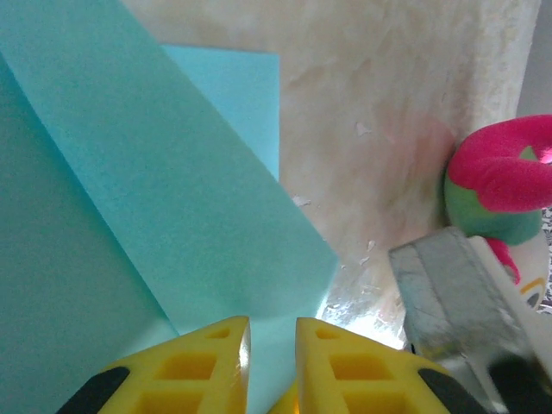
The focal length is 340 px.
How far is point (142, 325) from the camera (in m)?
0.10
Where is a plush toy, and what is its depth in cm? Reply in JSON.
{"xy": [498, 174], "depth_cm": 22.4}
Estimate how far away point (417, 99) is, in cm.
20.2
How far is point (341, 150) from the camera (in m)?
0.15
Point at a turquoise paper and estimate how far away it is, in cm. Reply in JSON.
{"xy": [221, 246], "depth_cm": 10.0}
